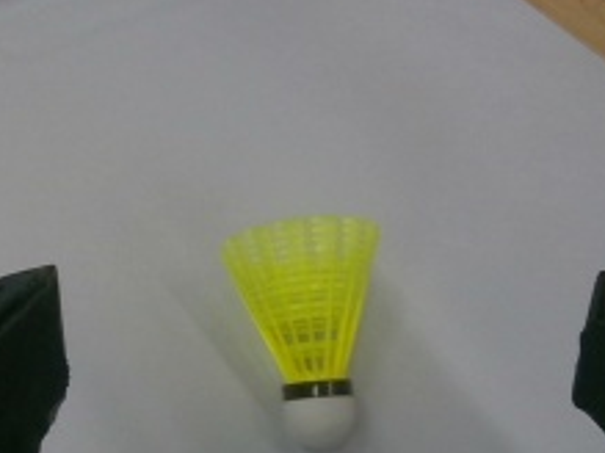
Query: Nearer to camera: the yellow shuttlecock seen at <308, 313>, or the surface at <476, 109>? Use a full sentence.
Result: The nearer to the camera, of the yellow shuttlecock seen at <308, 313> and the surface at <476, 109>, is the yellow shuttlecock seen at <308, 313>.
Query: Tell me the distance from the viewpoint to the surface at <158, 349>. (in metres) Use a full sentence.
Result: In camera coordinates, the surface at <158, 349> has a depth of 0.237 metres.
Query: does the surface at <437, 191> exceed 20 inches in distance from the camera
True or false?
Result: False.
